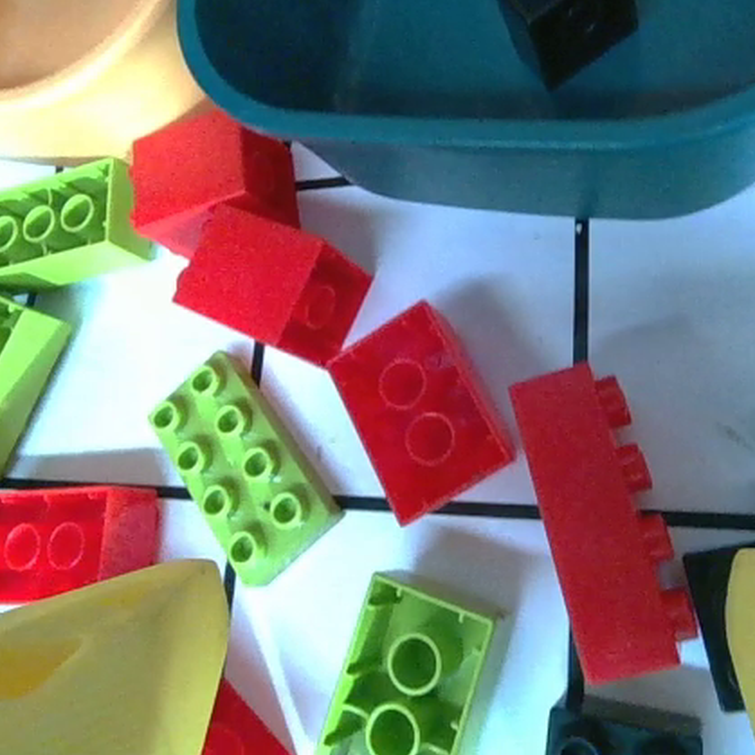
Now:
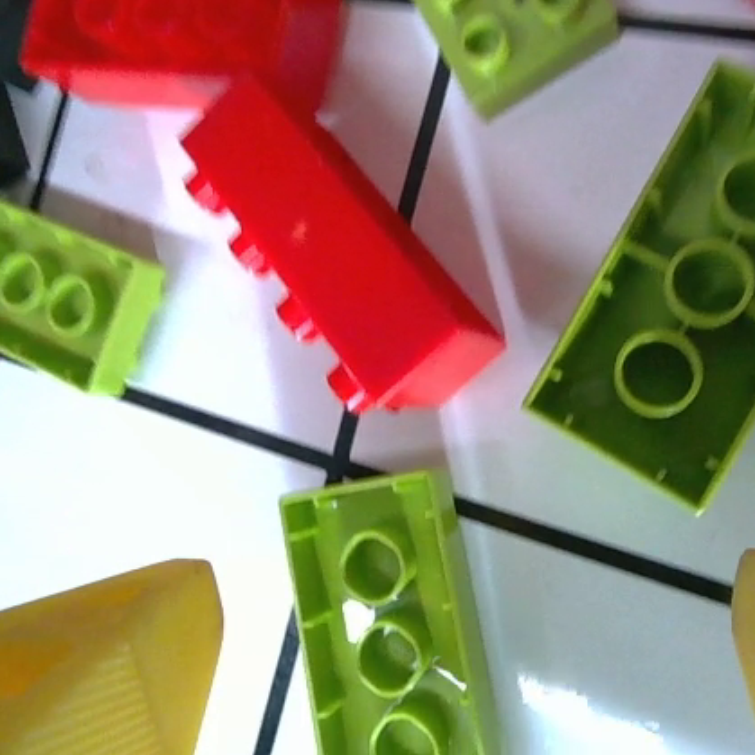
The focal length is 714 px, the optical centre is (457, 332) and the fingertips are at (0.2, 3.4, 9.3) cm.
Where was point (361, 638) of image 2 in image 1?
out of view
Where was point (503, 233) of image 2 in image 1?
[287, 674]
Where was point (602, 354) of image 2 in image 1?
out of view
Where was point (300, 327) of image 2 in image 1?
out of view
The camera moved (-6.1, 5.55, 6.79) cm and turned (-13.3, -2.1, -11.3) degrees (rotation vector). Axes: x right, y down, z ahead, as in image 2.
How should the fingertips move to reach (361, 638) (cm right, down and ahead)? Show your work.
In image 1: out of view, so can't triangulate
Depth by eye ≈ 13.2 cm
Right of the camera = (x − centre x) × depth / focal length = (361 − 457) × 13.2 / 714 = -1.8 cm
Down from the camera = (y − centre y) × depth / focal length = (638 − 332) × 13.2 / 714 = 5.7 cm
From the fingertips = (right, down, depth) − fingertips = (-1.8, 5.7, 13.2) − (0.2, 3.4, 9.3) = (-2.0, 2.3, 3.9) cm
Would closing now pinch that exact spot? no
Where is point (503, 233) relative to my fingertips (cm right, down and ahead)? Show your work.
In image 1: (287, 674)
Lens distortion: small
With the camera's turn undone = (287, 674) rotated by (13.3, 2.1, 11.3) degrees = (283, 453)
Parallax in x = 283 − 503 = -220 px
Pixels from centre = 283 − 457 = -174 px
Depth = (focal length × move right − pixels from centre × move ahead) / parallax = (714 × (-6.1) − (-174) × 6.79) / (-220) = (-4355.4 − (-1181.46)) / (-220) = -3173.94 / (-220) = 14.4 cm
Right of the camera = (x − centre x) × depth / focal length = (503 − 457) × 14.4 / 714 = 0.9 cm
Down from the camera = (y − centre y) × depth / focal length = (233 − 332) × 14.4 / 714 = -2.0 cm
From the fingertips = (right, down, depth) − fingertips = (0.9, -2.0, 14.4) − (0.2, 3.4, 9.3) = (0.7, -5.4, 5.1) cm
Would closing now pinch that exact spot? no
